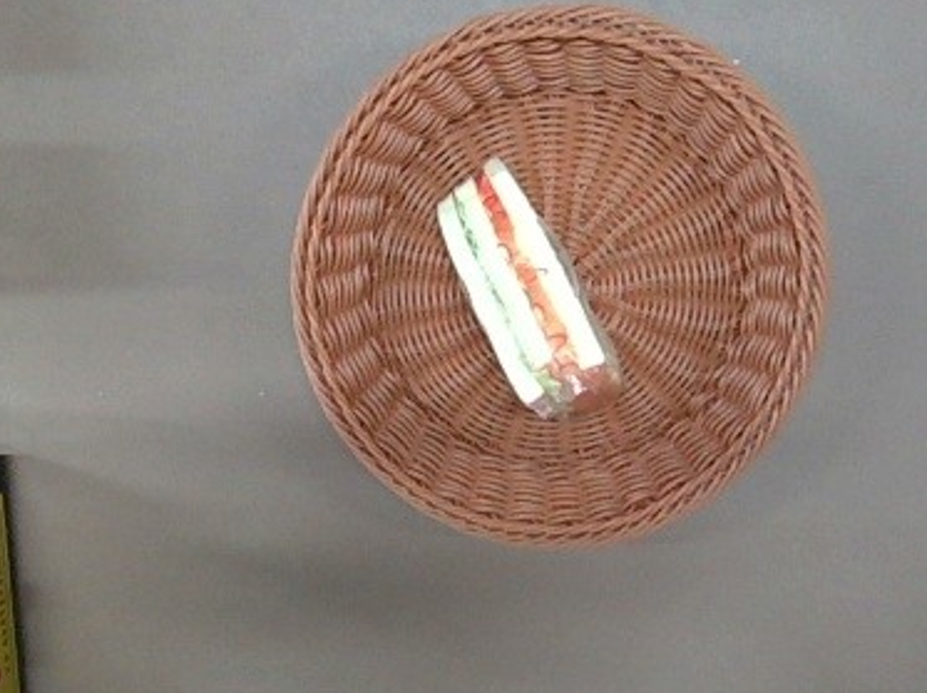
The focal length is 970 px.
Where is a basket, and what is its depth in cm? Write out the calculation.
Location: (729, 403)
Edge pixels: (559, 8), (559, 545)
Size in the image = 545 - 8 = 537 px
Real size: about 29.0 cm
Distance = focal length * real size / size in the image = 970 * 29.0 / 537 = 52.4 cm
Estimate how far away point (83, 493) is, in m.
0.639
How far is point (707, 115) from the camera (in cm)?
51.4
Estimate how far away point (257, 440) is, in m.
0.622
